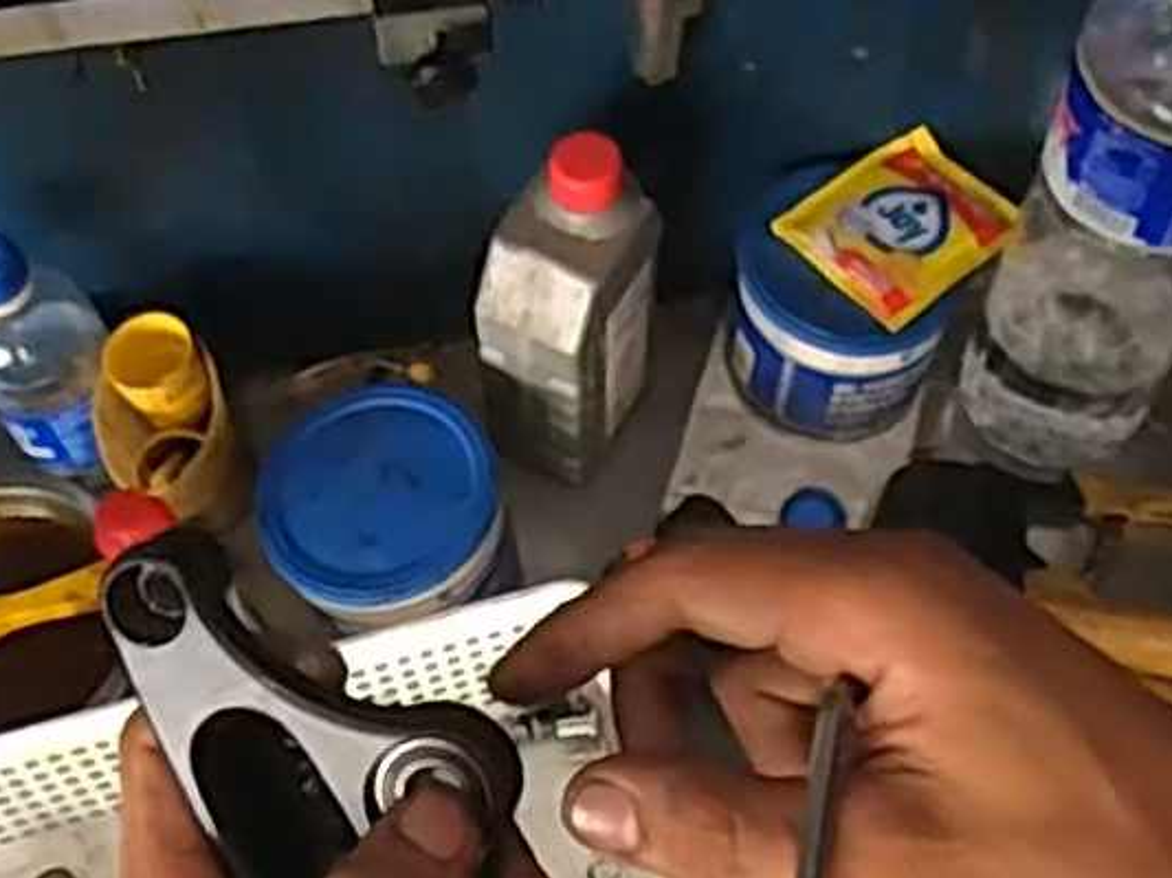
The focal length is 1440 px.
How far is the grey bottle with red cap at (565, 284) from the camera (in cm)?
65.5
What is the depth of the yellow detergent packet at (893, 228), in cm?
67.7
